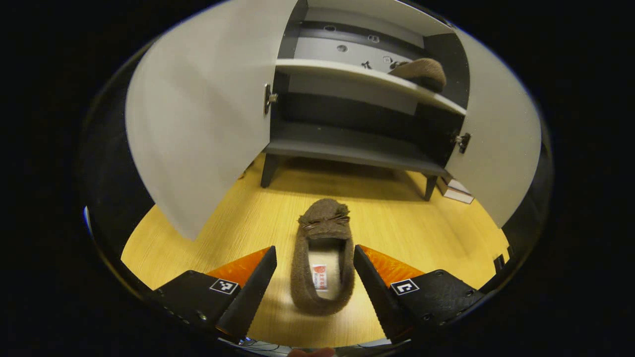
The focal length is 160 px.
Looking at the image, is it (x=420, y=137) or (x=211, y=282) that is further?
(x=420, y=137)

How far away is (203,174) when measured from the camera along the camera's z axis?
0.12 m

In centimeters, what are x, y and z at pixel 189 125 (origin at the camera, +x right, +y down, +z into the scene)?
(-9.7, -4.7, 8.5)

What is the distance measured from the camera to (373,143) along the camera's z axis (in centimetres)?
38.0

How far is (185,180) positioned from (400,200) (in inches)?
16.78

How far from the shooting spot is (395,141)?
43.8cm

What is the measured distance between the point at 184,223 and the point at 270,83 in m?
0.26

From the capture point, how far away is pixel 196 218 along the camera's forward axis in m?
0.11

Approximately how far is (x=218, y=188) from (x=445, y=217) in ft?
1.65

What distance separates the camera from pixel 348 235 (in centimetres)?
19.5

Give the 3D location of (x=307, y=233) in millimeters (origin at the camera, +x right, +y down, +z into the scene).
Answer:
(-13, 80, 198)

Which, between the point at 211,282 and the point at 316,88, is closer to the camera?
the point at 211,282

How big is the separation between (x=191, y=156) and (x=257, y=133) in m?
0.14

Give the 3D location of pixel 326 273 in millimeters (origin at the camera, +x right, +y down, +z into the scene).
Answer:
(13, 148, 185)

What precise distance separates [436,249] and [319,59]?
2.323ft

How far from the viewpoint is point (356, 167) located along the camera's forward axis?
0.48m

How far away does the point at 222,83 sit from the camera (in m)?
0.10

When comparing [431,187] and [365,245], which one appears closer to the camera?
[365,245]

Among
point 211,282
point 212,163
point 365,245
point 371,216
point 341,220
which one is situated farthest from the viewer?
point 371,216

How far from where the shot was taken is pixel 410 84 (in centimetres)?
19.8

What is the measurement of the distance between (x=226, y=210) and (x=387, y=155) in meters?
0.36

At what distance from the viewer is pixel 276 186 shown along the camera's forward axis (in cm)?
36.3

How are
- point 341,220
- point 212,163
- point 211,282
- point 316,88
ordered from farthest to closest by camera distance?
point 316,88 → point 341,220 → point 212,163 → point 211,282
